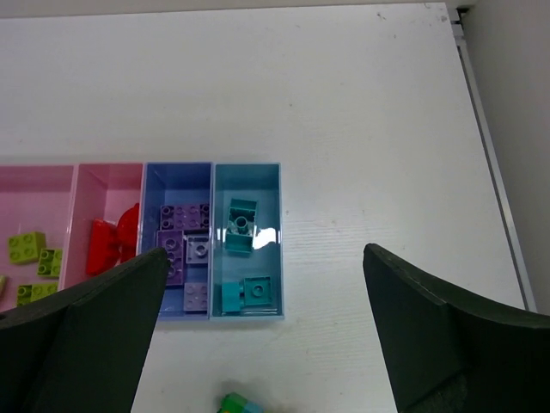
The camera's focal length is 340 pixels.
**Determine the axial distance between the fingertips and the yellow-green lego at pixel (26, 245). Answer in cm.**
~13.9 centimetres

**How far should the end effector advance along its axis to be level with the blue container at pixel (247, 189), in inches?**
~8.6 inches

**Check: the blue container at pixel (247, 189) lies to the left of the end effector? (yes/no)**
yes

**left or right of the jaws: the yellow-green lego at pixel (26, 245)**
left

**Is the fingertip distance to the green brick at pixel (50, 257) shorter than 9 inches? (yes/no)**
no

